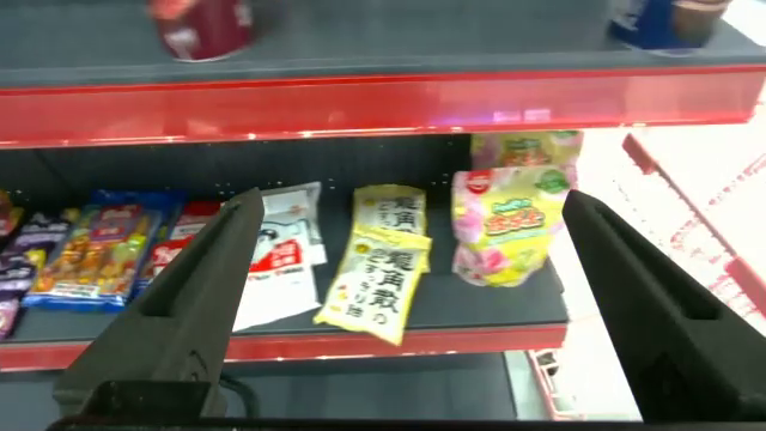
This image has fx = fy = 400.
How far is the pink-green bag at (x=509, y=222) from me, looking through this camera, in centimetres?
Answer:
Around 54.0 centimetres
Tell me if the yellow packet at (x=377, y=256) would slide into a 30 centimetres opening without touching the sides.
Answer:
Yes
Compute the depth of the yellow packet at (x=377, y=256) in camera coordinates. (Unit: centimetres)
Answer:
Around 63.3 centimetres
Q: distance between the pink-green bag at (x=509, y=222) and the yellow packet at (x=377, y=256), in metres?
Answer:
Around 0.211 metres
